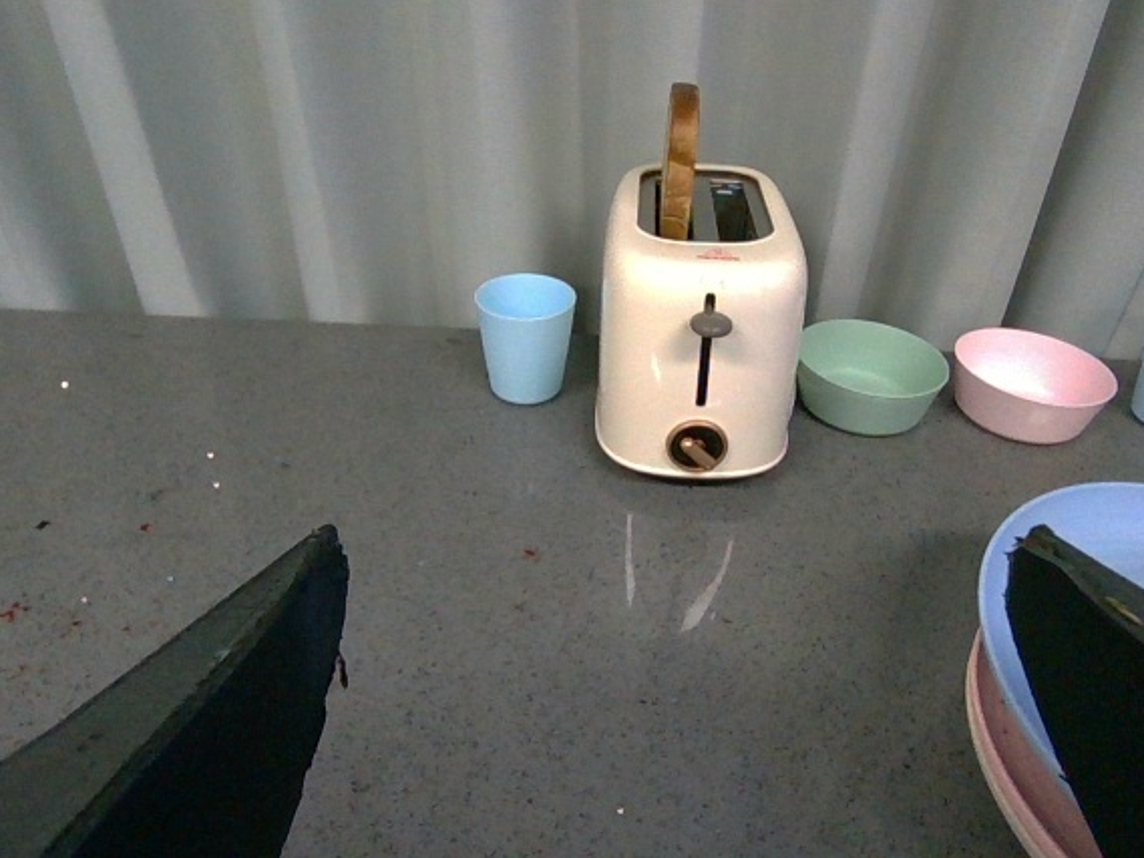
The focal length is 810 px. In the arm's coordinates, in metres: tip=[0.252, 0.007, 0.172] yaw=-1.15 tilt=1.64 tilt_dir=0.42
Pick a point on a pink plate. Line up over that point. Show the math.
Pink plate: pixel (1048, 822)
Spot straight below the gripper: below the picture
Offset right in the picture ≈ 0.162 m
Offset up in the picture ≈ 0.110 m
Picture right, in the arm's axes = (cos(yaw), sin(yaw)) = (cos(-1.15), sin(-1.15)) = (0.408, -0.913)
Picture up, in the arm's axes = (-sin(yaw), cos(yaw)) = (0.913, 0.408)
Move = offset right × picture right + offset up × picture up = 0.162 × (0.408, -0.913) + 0.110 × (0.913, 0.408) = (0.167, -0.103) m
New position = tip + move = (0.252, 0.007) + (0.167, -0.103) = (0.419, -0.096) m
Length of the move = √(0.167² + (-0.103)²) = 0.196 m
Already lined up (within 0.02 m)? 0.196 ≥ 0.02, so no
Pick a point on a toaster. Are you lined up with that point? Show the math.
Toaster: pixel (704, 304)
Spot straight below the gripper: below the picture
Offset right in the picture ≈ 0.057 m
Offset up in the picture ≈ 0.369 m
Picture right, in the arm's axes = (cos(yaw), sin(yaw)) = (cos(-1.15), sin(-1.15)) = (0.408, -0.913)
Picture up, in the arm's axes = (-sin(yaw), cos(yaw)) = (0.913, 0.408)
Move = offset right × picture right + offset up × picture up = 0.057 × (0.408, -0.913) + 0.369 × (0.913, 0.408) = (0.360, 0.099) m
New position = tip + move = (0.252, 0.007) + (0.360, 0.099) = (0.612, 0.106) m
Length of the move = √(0.360² + 0.099²) = 0.373 m
Lined up (within 0.02 m)? 0.373 ≥ 0.02, so no
